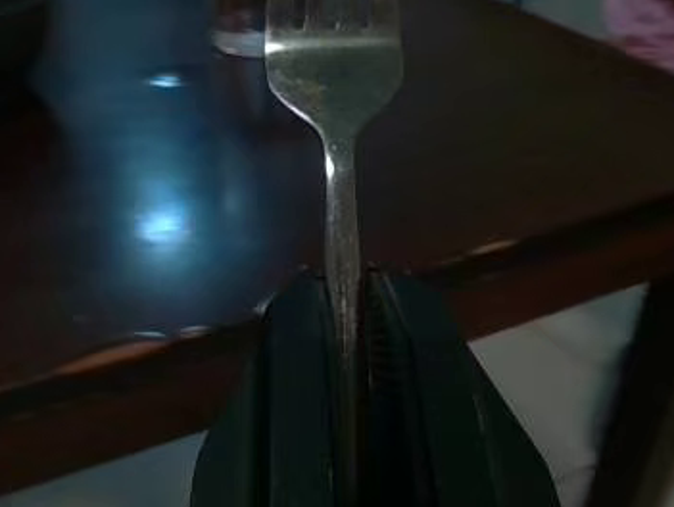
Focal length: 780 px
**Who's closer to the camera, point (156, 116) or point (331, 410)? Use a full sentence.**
In the depth comparison of point (156, 116) and point (331, 410), the closer one is point (331, 410).

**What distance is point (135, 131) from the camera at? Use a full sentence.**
From the look of it, point (135, 131) is 18.4 inches from the camera.

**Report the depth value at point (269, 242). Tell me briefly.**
Point (269, 242) sits 14.4 inches from the camera.

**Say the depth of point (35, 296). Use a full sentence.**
From where the picture was taken, point (35, 296) is about 13.0 inches away.

